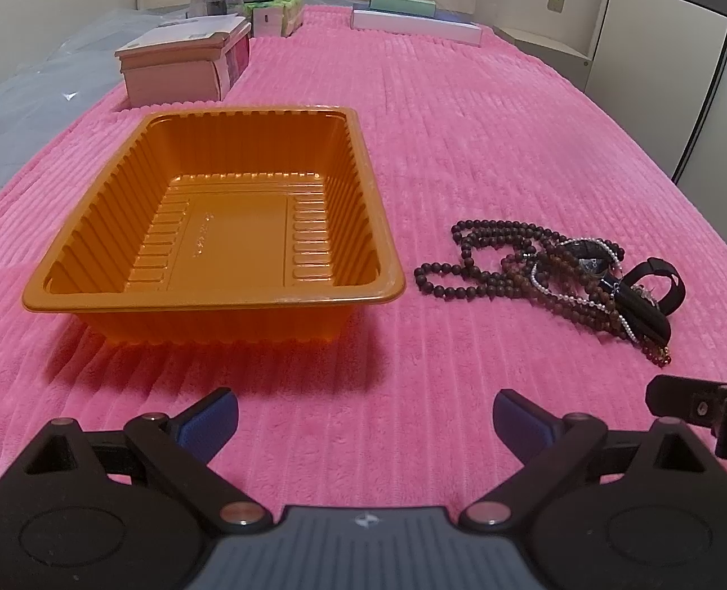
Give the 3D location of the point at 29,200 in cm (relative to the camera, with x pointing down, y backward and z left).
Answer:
(-10.6, -35.0, 37.7)

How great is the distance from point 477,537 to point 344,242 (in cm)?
24.5

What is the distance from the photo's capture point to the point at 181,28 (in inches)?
20.85

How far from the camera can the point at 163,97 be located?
0.514m

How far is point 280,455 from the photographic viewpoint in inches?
7.88

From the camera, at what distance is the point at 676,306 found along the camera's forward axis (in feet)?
0.946

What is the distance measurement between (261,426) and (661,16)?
2.089 m

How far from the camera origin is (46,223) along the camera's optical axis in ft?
1.056

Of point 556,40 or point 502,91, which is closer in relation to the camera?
point 502,91

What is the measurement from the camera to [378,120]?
0.508 meters

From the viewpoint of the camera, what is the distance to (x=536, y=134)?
0.542 meters

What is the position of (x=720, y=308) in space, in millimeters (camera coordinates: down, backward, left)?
(14, -321, -376)

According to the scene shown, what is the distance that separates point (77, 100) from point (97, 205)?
0.556 metres

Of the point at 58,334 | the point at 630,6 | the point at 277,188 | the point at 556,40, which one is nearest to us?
the point at 58,334

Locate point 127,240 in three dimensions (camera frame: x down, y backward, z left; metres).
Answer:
(-0.042, -0.280, 0.180)

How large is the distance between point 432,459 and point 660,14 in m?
2.053

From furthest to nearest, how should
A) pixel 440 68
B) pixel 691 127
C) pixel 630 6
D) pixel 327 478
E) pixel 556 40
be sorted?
1. pixel 556 40
2. pixel 630 6
3. pixel 691 127
4. pixel 440 68
5. pixel 327 478

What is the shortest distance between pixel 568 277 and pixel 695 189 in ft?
4.873

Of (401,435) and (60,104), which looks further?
(60,104)

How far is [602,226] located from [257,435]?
395 mm

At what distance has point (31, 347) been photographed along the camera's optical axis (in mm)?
219

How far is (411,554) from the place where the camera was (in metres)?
0.050

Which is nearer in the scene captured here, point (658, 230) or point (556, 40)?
point (658, 230)
